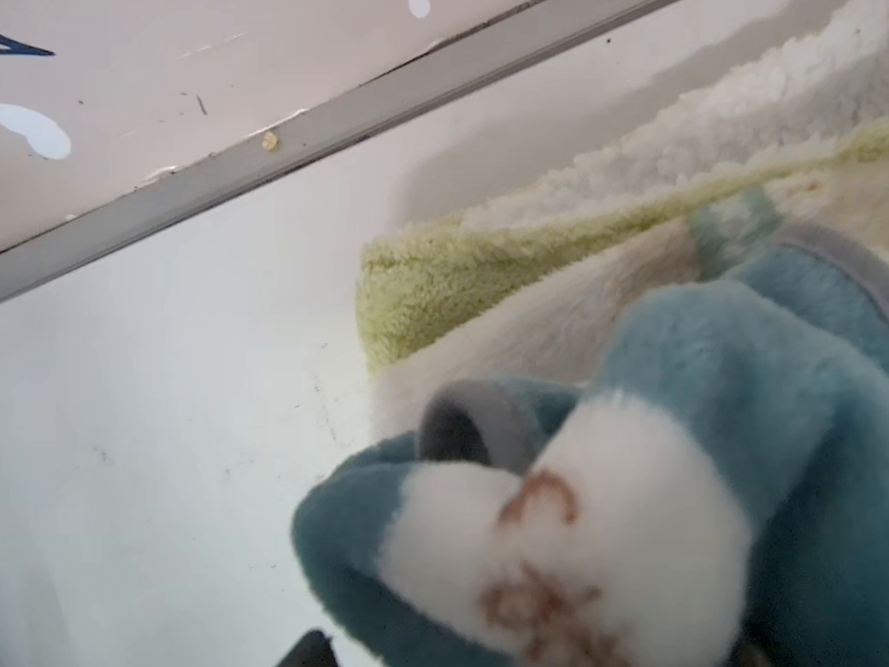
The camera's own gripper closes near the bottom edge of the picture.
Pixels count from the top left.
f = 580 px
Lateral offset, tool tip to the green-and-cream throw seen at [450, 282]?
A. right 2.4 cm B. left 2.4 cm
B
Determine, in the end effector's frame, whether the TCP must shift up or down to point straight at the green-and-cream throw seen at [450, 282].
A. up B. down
A
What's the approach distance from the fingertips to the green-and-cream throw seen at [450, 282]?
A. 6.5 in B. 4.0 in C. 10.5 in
B
